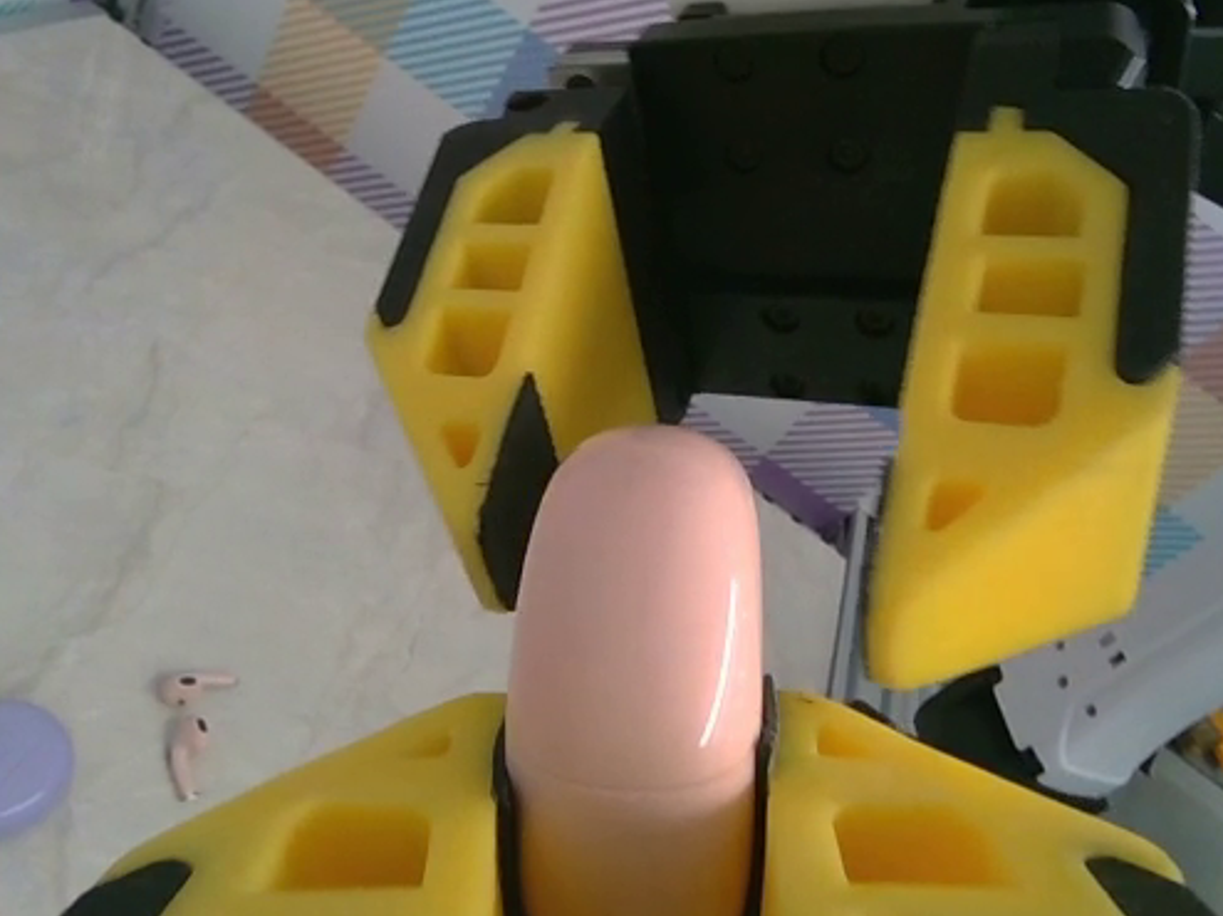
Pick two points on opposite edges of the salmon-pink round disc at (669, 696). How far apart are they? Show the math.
Real size ≈ 1.9 cm
Edges: (508, 696), (763, 696)
Apparent size = 763 − 508 = 255 px
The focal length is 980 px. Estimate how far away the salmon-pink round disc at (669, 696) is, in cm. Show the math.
Distance from the camera = focal length × real size / apparent size = 980 × 1.9 / 255 = 7.3 cm
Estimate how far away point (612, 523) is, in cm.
7.5
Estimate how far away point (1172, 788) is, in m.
0.79
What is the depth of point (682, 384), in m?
0.18
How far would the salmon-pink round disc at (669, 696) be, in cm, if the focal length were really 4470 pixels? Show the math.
Distance from the camera = focal length × real size / apparent size = 4470 × 1.9 / 255 = 33.3 cm
